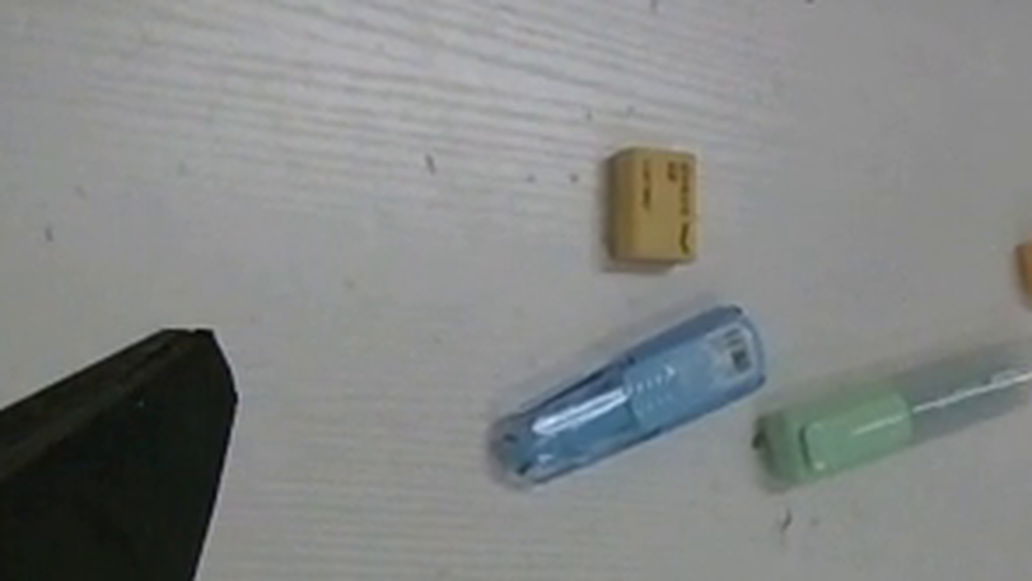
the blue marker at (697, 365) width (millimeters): 24
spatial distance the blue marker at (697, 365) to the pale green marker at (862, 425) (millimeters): 61
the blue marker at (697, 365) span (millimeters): 84
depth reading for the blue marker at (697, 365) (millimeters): 393
